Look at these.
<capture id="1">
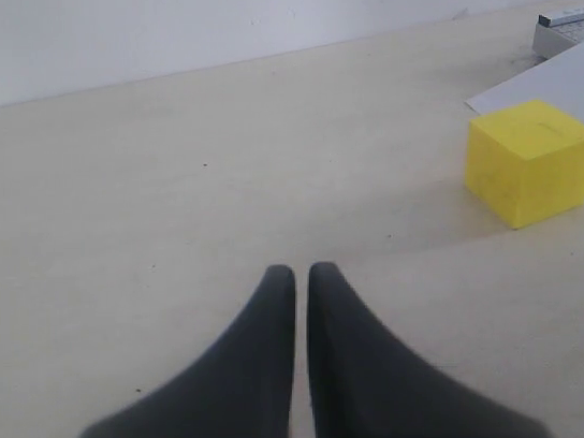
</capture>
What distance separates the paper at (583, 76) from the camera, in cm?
44.9 centimetres
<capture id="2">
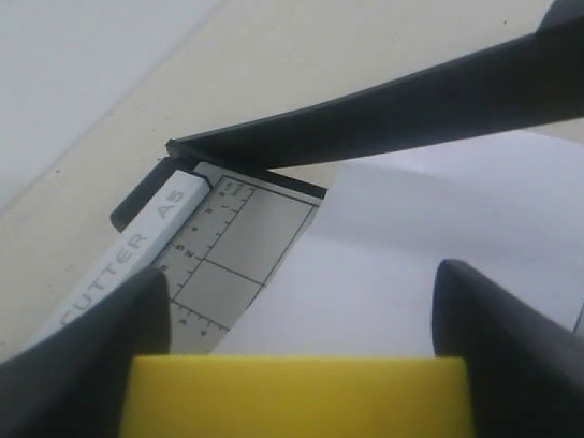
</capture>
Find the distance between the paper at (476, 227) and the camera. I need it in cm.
21.3 centimetres
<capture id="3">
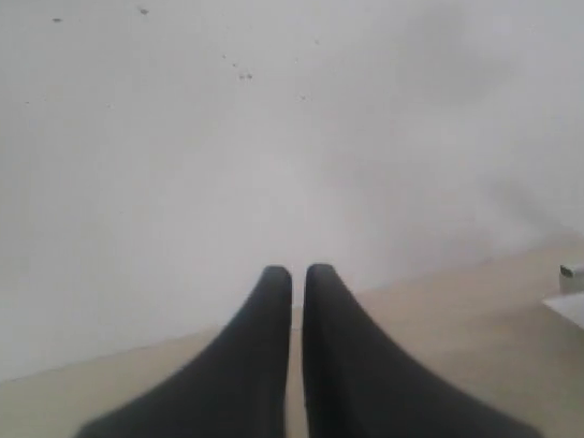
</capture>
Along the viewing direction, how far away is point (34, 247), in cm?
64.1 centimetres
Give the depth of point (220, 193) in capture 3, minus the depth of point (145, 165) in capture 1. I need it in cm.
16.3 centimetres
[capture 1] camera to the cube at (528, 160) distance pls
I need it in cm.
33.7 centimetres
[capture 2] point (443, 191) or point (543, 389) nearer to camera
point (543, 389)
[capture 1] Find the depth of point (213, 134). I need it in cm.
52.7 centimetres
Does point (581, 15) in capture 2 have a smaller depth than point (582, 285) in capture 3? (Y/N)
Y
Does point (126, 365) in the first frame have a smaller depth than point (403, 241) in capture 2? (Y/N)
N
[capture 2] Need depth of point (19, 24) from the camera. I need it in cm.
30.0 centimetres
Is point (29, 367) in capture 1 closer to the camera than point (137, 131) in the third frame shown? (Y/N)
Y
